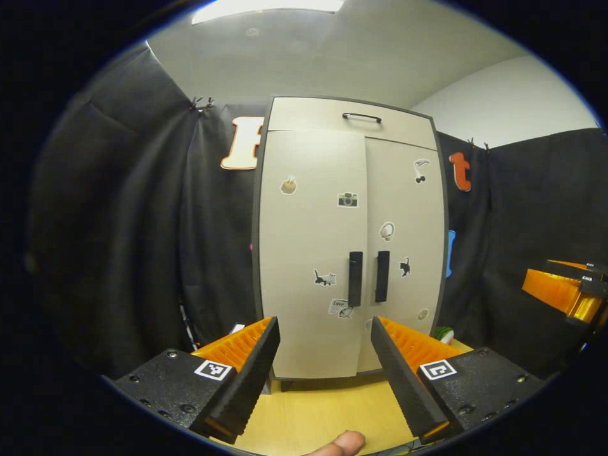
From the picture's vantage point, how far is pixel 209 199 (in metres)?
0.782

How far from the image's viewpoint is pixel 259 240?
44.2 centimetres

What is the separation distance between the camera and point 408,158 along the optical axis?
47.7 cm

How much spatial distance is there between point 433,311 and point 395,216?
13.87 inches

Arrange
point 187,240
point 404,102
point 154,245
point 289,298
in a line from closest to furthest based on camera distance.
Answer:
point 289,298 < point 154,245 < point 187,240 < point 404,102

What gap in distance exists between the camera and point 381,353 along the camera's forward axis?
10.4cm

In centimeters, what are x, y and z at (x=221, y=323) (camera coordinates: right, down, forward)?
(-39.9, 49.9, 79.2)

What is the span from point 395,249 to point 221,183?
0.712 meters

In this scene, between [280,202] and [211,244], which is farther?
[211,244]

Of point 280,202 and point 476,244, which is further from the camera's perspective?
point 476,244

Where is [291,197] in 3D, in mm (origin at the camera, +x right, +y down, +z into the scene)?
(-30, -76, 447)

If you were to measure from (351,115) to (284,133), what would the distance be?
0.201 m

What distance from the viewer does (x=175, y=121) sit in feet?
1.944

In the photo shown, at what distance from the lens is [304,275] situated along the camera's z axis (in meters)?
0.446

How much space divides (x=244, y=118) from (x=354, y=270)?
0.858 metres

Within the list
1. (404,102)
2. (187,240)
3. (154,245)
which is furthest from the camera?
(404,102)

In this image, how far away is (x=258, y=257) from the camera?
442mm

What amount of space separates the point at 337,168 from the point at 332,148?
6.1 centimetres

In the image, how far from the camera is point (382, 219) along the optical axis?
1.521 ft

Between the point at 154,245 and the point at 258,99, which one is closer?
the point at 154,245

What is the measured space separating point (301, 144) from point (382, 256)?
36.3cm

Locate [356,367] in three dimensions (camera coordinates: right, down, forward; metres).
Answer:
(0.140, 0.472, 0.451)

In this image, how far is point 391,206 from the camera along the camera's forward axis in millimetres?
466
